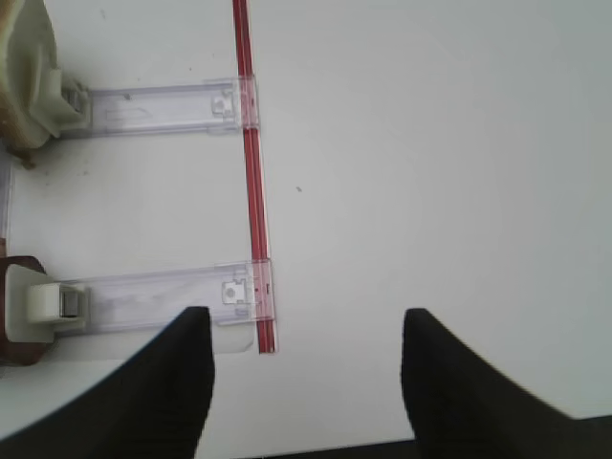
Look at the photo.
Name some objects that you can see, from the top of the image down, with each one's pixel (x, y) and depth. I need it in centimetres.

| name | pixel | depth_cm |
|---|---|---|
| white plastic bracket | [58, 102] | 28.2 |
| clear plastic strip | [227, 105] | 33.0 |
| red strip | [251, 139] | 32.5 |
| clear plastic strip | [5, 160] | 31.2 |
| brown wooden part | [27, 162] | 31.2 |
| clear plastic strip | [240, 293] | 29.6 |
| white plastic bracket | [37, 307] | 24.7 |
| brown wooden part | [13, 354] | 23.7 |

